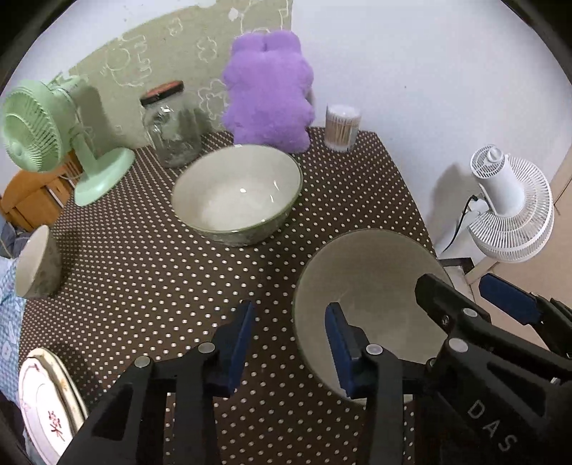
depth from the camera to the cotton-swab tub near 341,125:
28.8 cm.
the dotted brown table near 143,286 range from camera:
20.6 cm.
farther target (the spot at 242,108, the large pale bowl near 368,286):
The spot at 242,108.
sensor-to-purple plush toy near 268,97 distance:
24.7 cm.
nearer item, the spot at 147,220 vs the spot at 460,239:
The spot at 147,220.
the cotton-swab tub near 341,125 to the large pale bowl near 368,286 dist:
24.8 cm.
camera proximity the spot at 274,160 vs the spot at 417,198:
The spot at 274,160.
